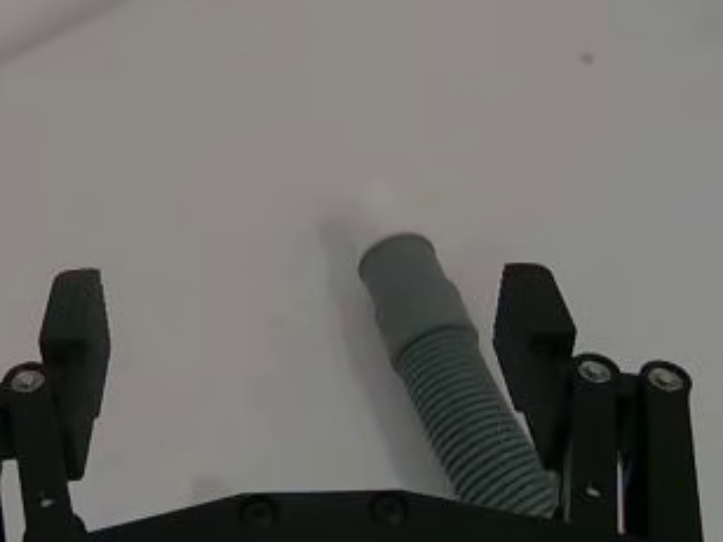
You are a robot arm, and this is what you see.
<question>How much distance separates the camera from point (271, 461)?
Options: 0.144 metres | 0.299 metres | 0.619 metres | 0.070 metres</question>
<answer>0.299 metres</answer>
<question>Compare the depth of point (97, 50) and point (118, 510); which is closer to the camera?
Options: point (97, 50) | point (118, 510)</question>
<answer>point (118, 510)</answer>
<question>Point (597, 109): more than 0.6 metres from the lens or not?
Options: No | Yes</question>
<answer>No</answer>
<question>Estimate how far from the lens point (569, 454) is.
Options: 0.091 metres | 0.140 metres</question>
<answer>0.140 metres</answer>
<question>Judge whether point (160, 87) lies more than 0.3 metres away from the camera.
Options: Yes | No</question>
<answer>Yes</answer>
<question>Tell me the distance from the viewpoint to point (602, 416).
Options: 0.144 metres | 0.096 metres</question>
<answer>0.144 metres</answer>
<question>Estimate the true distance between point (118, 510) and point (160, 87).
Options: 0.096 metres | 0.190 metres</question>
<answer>0.190 metres</answer>
